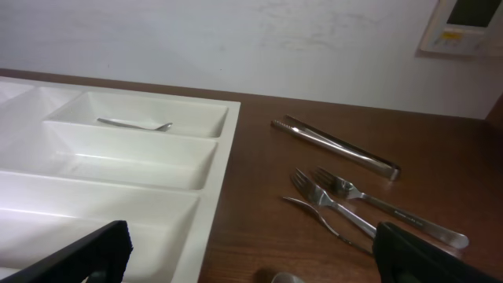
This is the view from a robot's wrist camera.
A person stands opposite the camera, facing it. Is 'reach left from the thin metal utensil seen at (299, 203)' the right advice for getting the curved metal handle seen at (454, 239)?
a) no
b) yes
b
Reading the picture like a line of English text, which of the fork seen at (341, 188) or the curved metal handle seen at (454, 239) would you reach first?
a) the fork
b) the curved metal handle
a
Suppose the arm on whichever side of the frame is closer handles the fork seen at (341, 188). Is that the right-side arm?
a) no
b) yes
b
